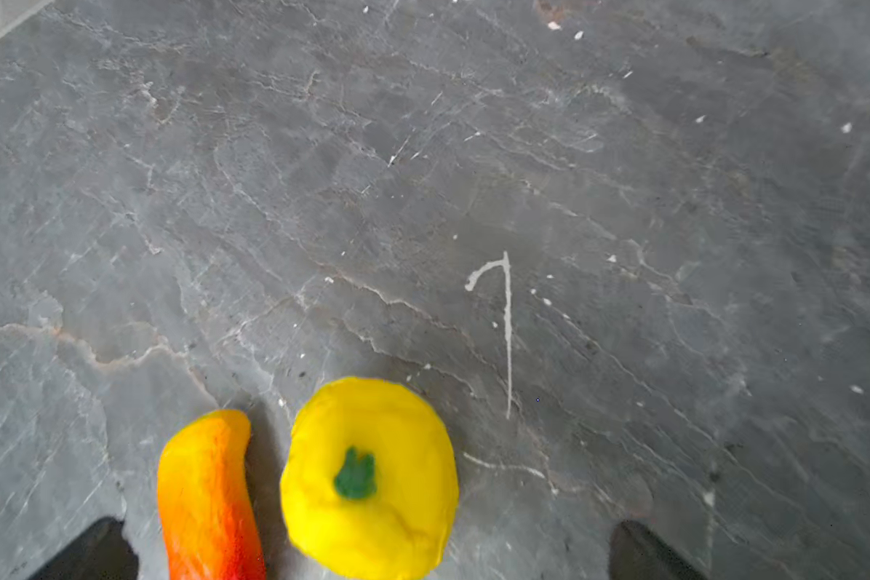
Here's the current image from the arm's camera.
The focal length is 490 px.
Operator: To help a person at the camera spot the citrus, should I tell them it's left or right of the mango?
Robot: Right
Operator: If the robot exchanged the positions of the mango and the citrus, would the mango appear on the right or left of the citrus?
Robot: Right
